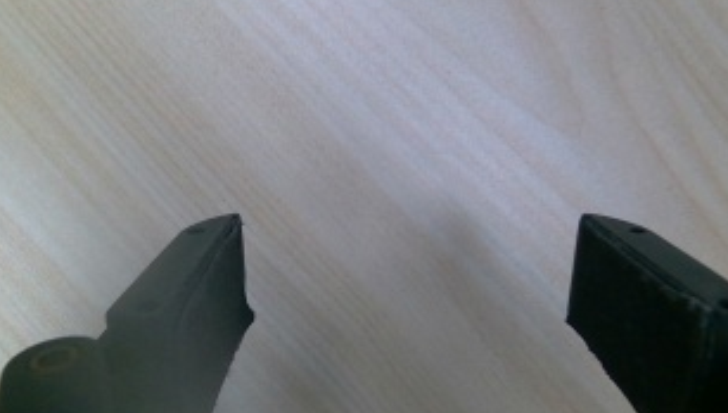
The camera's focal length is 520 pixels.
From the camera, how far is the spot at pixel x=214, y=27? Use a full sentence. The camera sees the spot at pixel x=214, y=27 at a depth of 5.5 in.
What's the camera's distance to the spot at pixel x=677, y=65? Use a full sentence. The distance between the camera and the spot at pixel x=677, y=65 comes out to 5.6 in.
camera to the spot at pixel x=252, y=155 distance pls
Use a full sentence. The camera sees the spot at pixel x=252, y=155 at a depth of 5.5 in.
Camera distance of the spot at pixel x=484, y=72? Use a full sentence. The distance between the lens and the spot at pixel x=484, y=72 is 5.6 in.
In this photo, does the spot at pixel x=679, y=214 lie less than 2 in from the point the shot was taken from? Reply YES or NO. NO
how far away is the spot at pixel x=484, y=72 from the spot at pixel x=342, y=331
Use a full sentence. As the crow flies, the spot at pixel x=342, y=331 to the spot at pixel x=484, y=72 is 3.2 in.
